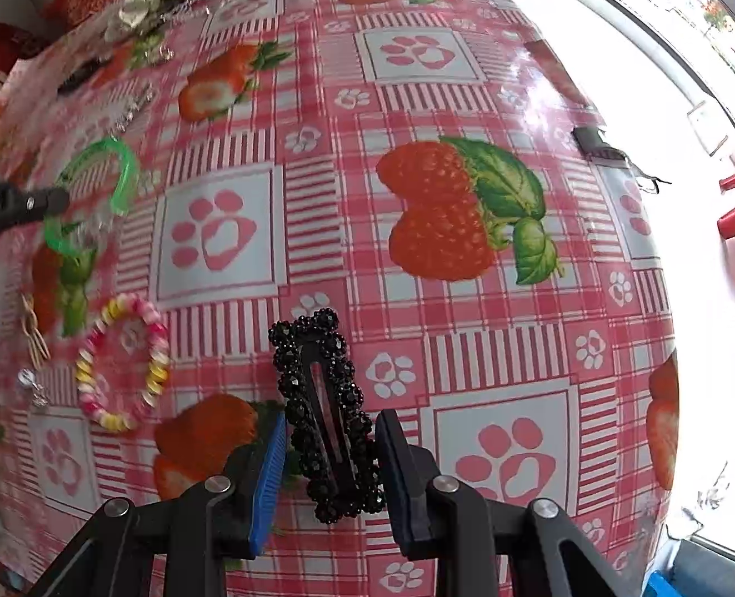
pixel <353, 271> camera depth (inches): 6
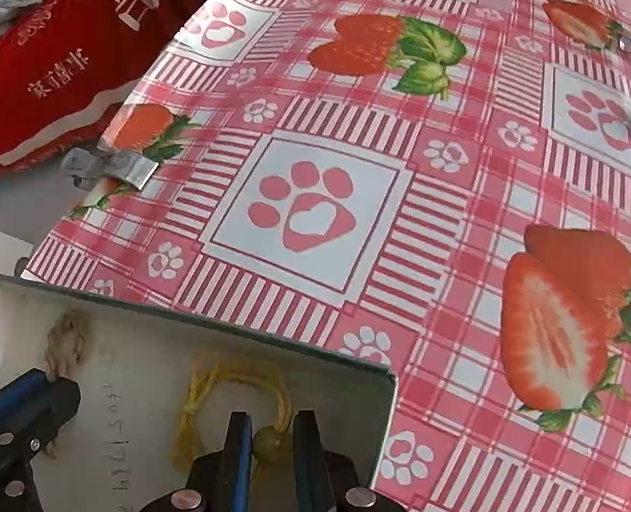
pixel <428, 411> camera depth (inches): 5
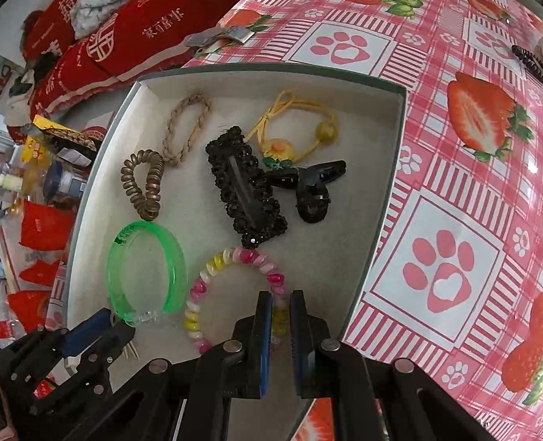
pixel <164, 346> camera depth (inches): 6
